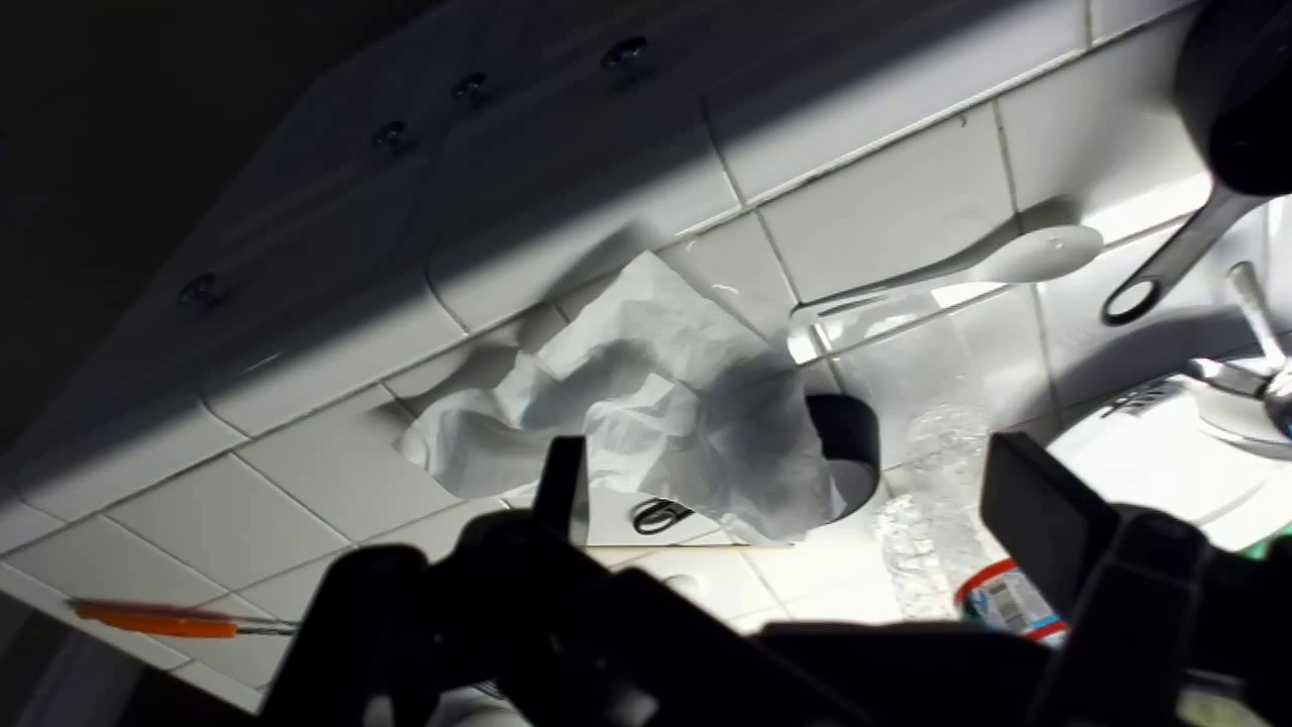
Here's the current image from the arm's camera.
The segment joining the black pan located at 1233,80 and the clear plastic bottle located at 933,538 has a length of 26.4 centimeters.
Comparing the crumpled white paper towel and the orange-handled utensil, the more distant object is the orange-handled utensil.
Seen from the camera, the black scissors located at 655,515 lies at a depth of 49.0 centimeters.
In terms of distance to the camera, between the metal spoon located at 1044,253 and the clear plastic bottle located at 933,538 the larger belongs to the clear plastic bottle.
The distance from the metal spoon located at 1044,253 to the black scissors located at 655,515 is 27.5 centimeters.
